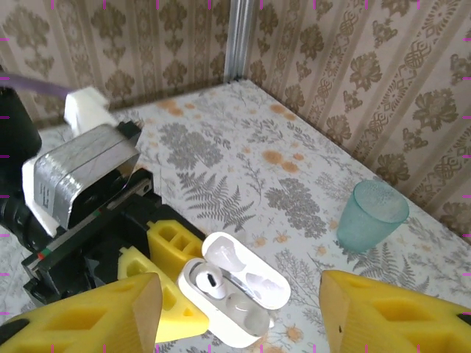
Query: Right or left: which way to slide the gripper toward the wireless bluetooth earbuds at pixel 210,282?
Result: left
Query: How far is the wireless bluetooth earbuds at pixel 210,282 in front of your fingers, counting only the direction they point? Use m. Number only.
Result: 0.051
